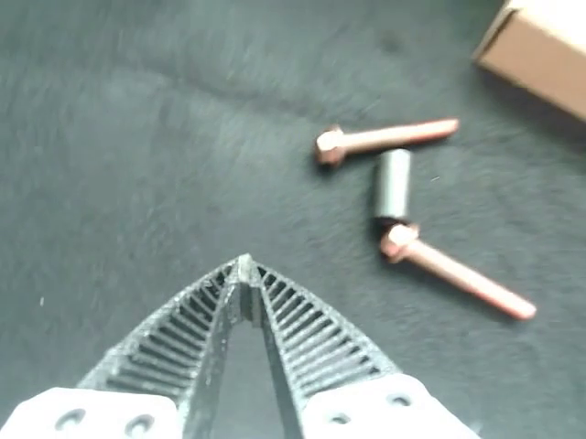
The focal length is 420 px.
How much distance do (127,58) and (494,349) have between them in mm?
232

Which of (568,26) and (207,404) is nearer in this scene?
(207,404)

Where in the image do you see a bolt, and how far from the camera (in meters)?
(387, 139), 0.200 meters

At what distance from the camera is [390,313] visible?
0.191 meters

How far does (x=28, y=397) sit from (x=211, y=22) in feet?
0.659

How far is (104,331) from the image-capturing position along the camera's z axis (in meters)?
0.180

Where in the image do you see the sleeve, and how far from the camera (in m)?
[393,184], 0.197 m

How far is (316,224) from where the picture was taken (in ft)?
0.662

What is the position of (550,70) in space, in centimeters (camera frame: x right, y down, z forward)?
(12.6, -6.7, 19.7)

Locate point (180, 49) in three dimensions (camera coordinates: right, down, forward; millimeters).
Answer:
(-56, -88, 225)

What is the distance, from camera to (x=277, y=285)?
0.391ft

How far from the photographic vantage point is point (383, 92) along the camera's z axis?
21.9 centimetres

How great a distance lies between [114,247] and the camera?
19.2 cm

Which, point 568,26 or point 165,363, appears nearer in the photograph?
point 165,363

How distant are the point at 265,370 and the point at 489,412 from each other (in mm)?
99

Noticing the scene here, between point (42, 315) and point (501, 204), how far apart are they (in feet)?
0.727

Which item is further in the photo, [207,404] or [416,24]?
[416,24]

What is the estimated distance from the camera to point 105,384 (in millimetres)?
80

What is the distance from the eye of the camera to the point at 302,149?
213mm
